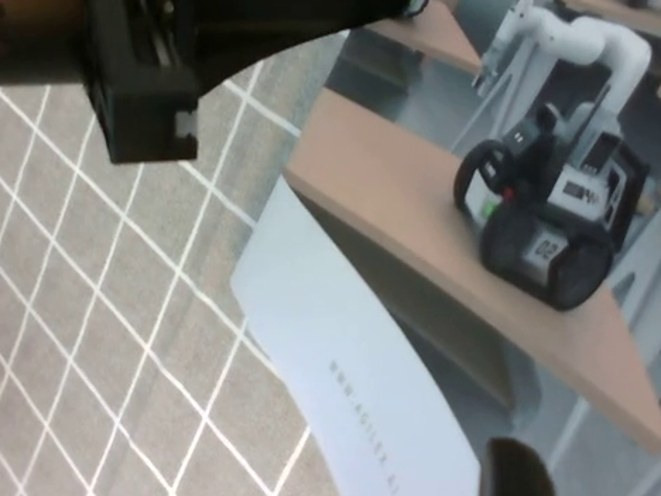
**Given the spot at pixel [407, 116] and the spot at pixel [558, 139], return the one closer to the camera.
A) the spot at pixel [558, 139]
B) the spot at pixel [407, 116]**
A

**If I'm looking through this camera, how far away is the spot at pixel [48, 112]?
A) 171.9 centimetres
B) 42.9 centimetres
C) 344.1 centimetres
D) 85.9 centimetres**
B

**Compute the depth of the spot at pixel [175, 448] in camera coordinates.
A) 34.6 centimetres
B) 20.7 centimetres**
A

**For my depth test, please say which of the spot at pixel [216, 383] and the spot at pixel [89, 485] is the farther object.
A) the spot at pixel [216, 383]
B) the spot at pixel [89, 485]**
B

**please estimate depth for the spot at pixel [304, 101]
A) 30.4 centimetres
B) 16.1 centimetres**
A

